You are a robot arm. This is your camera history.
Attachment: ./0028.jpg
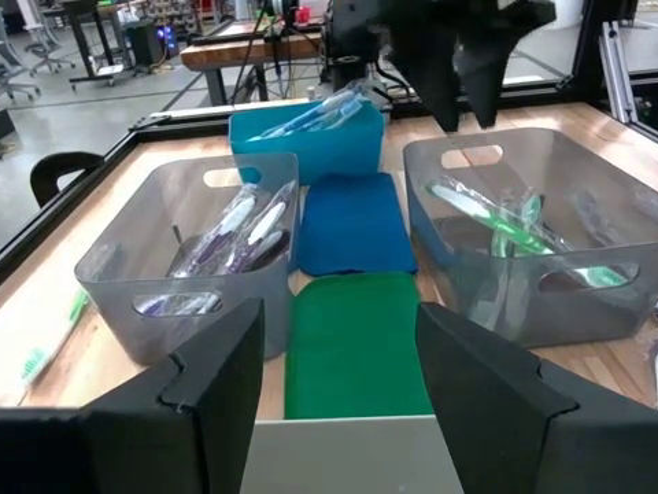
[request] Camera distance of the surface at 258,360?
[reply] That's 3.7 inches.
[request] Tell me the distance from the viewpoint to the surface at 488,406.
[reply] Its depth is about 2.9 inches.
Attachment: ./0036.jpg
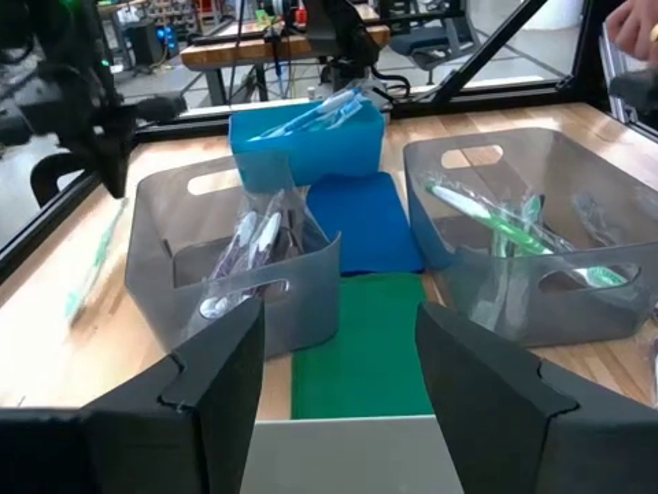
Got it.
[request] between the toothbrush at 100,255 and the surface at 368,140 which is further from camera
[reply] Probably the surface at 368,140.
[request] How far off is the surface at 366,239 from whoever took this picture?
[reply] Around 16.9 inches.
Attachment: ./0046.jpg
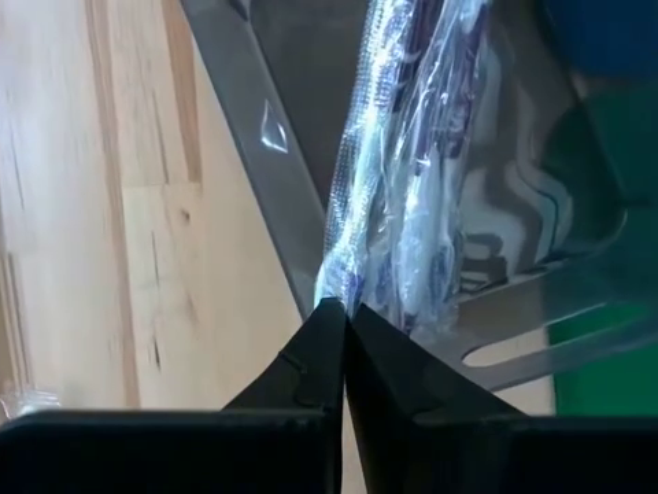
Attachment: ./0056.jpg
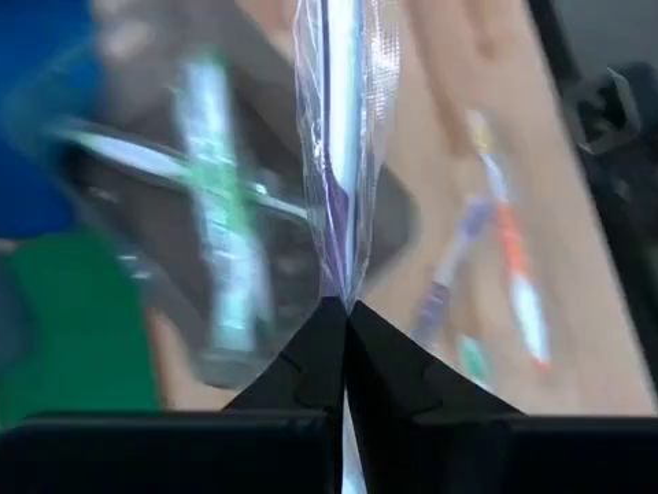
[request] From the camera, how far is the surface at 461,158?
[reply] Depth: 12.9 inches.
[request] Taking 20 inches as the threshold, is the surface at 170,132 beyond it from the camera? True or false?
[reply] False
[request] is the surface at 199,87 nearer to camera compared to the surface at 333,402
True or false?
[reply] False
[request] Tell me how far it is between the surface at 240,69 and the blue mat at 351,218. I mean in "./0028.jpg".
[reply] Straight line: 58.4 inches.
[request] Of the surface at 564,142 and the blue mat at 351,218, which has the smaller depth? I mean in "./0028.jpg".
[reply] Closer: the surface at 564,142
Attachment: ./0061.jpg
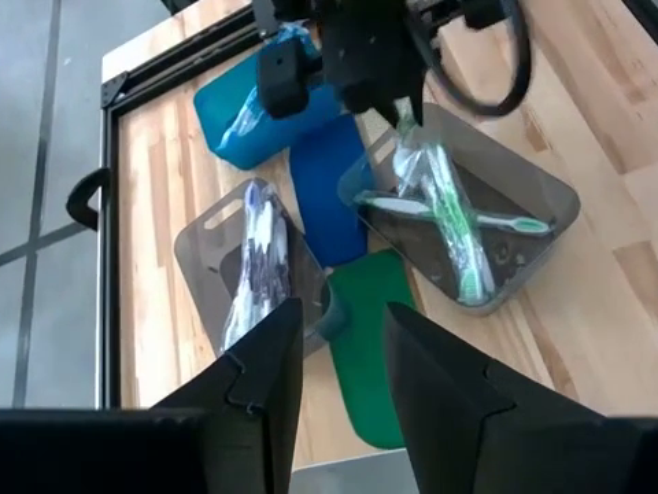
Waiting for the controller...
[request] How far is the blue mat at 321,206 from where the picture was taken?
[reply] 22.0 inches from the camera.
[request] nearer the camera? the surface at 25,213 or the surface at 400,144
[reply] That would be the surface at 400,144.
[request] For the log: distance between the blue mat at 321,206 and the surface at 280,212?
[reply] 2.7 inches or so.
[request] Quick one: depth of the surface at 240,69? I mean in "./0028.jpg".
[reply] About 68.3 inches from the camera.
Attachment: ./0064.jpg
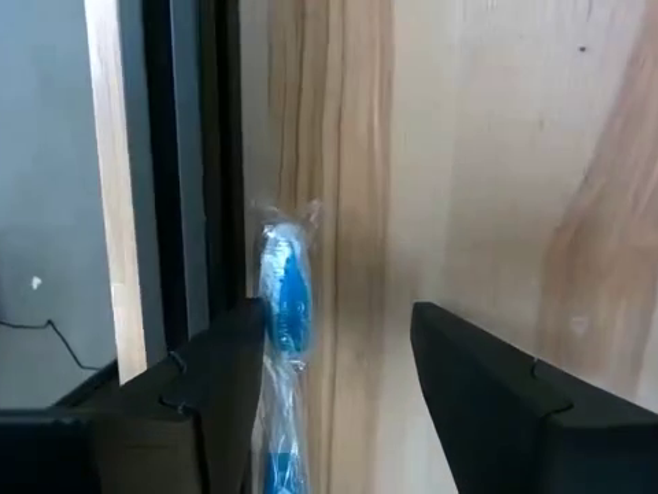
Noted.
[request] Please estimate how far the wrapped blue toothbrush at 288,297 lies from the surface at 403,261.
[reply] That's roughly 1.1 inches.
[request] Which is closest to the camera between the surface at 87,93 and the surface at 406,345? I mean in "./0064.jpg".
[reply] Pretty sure it's the surface at 406,345.
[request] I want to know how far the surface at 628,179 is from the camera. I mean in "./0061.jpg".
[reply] Roughly 17.8 inches.
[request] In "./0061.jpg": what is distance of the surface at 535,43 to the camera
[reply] It's 21.4 inches away.
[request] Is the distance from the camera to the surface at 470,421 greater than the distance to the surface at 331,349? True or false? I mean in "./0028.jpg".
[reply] False
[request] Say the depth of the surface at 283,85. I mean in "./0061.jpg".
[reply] About 12.9 inches.
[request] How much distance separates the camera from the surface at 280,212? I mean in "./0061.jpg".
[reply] It's about 20.0 inches away.
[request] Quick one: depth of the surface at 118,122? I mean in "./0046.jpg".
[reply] 8.6 inches, roughly.
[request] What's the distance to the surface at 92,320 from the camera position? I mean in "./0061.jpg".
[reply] That's 69.1 inches.
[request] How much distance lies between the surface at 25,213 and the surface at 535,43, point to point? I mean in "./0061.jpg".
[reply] It comes to 95.6 inches.
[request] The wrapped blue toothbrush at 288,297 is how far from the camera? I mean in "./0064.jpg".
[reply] 4.1 inches.
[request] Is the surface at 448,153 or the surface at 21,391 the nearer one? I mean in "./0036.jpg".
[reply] The closer one is the surface at 21,391.
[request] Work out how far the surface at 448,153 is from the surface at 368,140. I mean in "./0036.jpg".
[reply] Around 4.6 inches, point to point.
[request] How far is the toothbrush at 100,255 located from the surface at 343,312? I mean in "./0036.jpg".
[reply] About 10.6 inches, straight-line.
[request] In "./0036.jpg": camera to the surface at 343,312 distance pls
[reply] 13.7 inches from the camera.
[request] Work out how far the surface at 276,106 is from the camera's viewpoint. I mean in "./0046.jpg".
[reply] 8.2 inches.
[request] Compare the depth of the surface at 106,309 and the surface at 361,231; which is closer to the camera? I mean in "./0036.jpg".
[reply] Closer: the surface at 106,309
